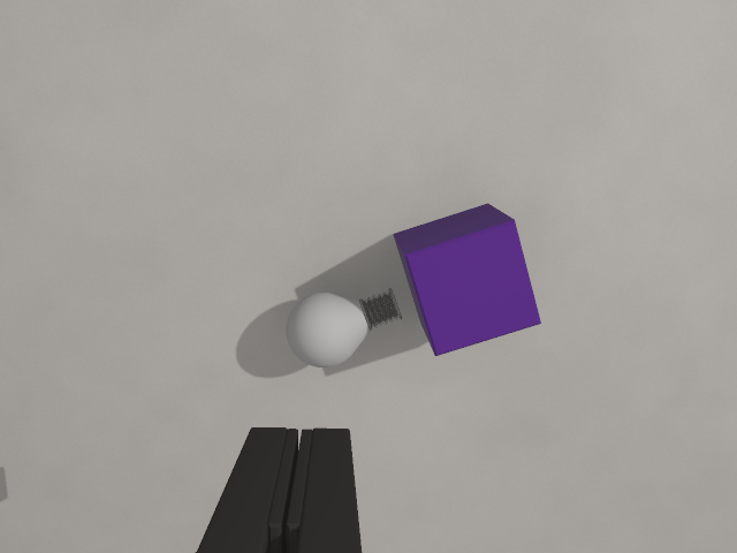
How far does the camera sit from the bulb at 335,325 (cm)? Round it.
22 cm.
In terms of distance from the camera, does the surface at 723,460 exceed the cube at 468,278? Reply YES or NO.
YES.
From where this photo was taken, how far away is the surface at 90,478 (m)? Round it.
0.26 m.
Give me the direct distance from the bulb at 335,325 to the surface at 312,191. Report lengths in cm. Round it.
5 cm.
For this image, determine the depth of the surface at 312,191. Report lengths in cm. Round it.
23 cm.
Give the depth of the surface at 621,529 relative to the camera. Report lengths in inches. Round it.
11 in.
